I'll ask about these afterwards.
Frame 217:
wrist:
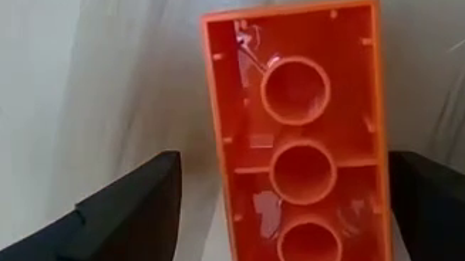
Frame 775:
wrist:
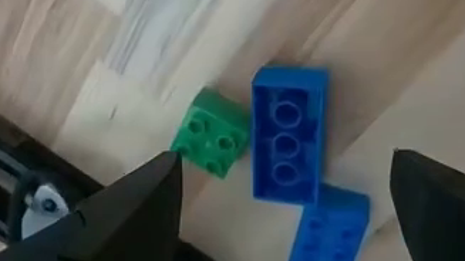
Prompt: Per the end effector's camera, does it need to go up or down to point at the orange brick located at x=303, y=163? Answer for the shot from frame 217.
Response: up

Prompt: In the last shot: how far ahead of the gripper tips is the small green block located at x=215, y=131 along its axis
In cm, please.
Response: roughly 11 cm

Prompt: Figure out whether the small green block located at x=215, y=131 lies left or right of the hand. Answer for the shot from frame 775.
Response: left

